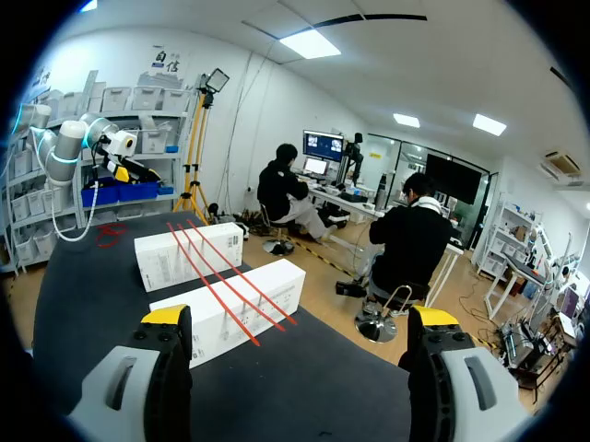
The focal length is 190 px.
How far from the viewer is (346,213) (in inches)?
139.26

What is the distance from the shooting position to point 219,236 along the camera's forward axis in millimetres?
437

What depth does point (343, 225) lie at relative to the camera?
349.1 centimetres

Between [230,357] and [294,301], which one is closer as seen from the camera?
[230,357]

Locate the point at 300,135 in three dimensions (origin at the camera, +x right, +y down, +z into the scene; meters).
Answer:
(0.016, -1.731, 3.487)

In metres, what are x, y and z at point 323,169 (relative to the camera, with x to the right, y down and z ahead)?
(0.300, -0.724, 2.462)

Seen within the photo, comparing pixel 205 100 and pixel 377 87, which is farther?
pixel 377 87

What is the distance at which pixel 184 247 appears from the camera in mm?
373

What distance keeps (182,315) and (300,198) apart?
1.803 metres

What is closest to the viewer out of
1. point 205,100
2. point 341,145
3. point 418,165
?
point 205,100

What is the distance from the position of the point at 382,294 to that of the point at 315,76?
3.574 meters

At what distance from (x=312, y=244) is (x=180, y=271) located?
223.9cm

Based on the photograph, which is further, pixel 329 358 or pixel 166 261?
pixel 166 261

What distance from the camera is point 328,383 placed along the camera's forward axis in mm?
243

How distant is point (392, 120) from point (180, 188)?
15.928ft

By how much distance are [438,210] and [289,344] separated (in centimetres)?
102.0

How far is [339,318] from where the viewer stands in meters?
1.420

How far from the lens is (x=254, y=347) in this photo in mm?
292

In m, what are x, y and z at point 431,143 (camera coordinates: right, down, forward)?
(3.904, -2.436, 4.418)

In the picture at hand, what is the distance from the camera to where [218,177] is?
8.247ft

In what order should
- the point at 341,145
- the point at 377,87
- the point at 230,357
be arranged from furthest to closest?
the point at 377,87
the point at 341,145
the point at 230,357

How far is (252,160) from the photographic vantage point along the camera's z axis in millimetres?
2869

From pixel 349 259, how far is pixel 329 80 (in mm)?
3127
